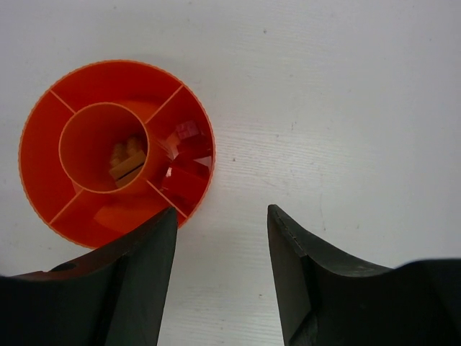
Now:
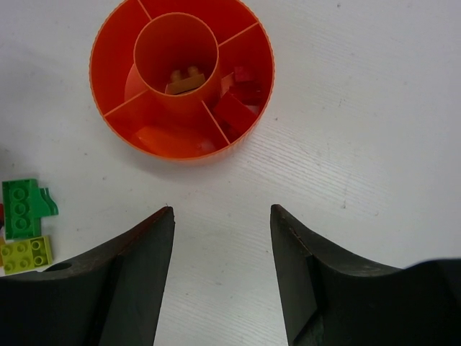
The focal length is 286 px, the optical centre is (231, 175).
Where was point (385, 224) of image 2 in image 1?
[368, 234]
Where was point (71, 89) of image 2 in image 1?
[16, 186]
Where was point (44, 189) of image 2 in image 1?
hidden
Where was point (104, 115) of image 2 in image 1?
[49, 223]
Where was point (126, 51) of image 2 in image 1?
[58, 144]
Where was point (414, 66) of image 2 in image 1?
[353, 72]
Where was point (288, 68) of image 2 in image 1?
[232, 105]
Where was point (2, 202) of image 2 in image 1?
out of view
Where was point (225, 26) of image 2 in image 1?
[154, 89]
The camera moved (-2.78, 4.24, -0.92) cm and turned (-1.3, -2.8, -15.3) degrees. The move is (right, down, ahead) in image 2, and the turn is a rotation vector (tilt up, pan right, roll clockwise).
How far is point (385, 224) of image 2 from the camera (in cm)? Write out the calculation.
In image 1: (368, 234)
Lens distortion: small
Corrected for the turn = (368, 234) rotated by (1.3, 2.8, 15.3) degrees = (364, 265)
Shift in y = 265 - 224 = 41 px
Pixels from centre = 265 - 175 = 90 px
Depth = (focal length · move down - pixels from centre · move ahead) / shift = (286 · 4.24 - 90 · (-0.92)) / 41 = (1212.64 - (-82.8)) / 41 = 1295.44 / 41 = 31.6 cm
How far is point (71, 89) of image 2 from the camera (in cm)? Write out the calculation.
In image 1: (16, 186)
Lens distortion: small
Corrected for the turn = (16, 186) rotated by (1.3, 2.8, 15.3) degrees = (42, 126)
Shift in y = 126 - 89 = 37 px
Pixels from centre = 126 - 175 = -49 px
Depth = (focal length · move down - pixels from centre · move ahead) / shift = (286 · 4.24 - (-49) · (-0.92)) / 37 = (1212.64 - 45.08) / 37 = 1167.56 / 37 = 31.6 cm
